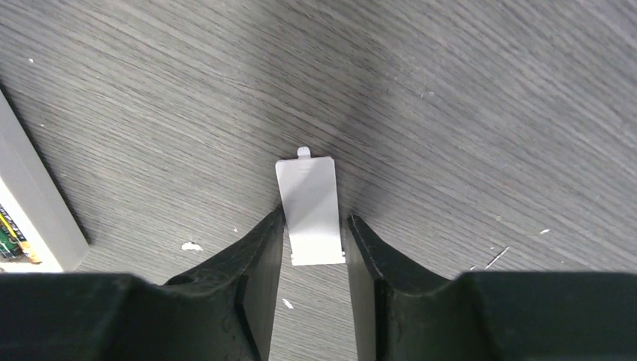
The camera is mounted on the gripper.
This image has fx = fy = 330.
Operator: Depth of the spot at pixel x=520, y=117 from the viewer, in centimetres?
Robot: 12.0 centimetres or so.
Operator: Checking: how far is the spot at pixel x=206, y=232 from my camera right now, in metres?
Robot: It's about 0.157 metres away.
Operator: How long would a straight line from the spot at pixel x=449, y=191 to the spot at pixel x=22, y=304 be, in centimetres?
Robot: They're about 13.8 centimetres apart.
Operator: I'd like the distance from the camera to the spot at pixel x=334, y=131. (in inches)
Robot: Around 4.9 inches.
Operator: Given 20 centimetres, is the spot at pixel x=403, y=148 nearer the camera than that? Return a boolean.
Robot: True
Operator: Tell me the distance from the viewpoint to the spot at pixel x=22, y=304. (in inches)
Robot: Approximately 1.3 inches.
